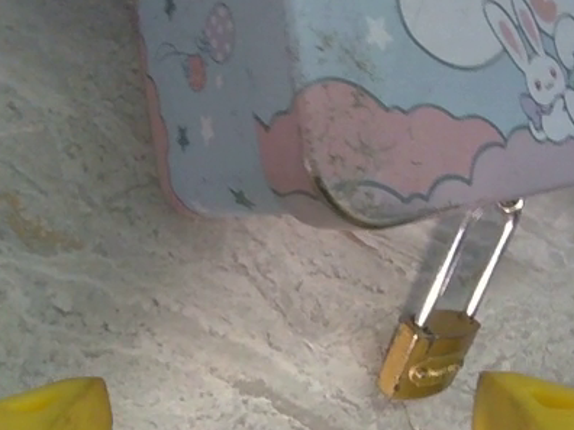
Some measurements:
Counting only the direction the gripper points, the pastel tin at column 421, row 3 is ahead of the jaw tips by 4.0 cm.
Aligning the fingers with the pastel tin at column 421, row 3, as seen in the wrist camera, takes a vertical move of 5.7 cm up.
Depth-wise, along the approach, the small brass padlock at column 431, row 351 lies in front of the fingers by 6.7 cm.
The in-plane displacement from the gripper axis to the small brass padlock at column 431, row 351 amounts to 4.6 cm right and 4.9 cm down.
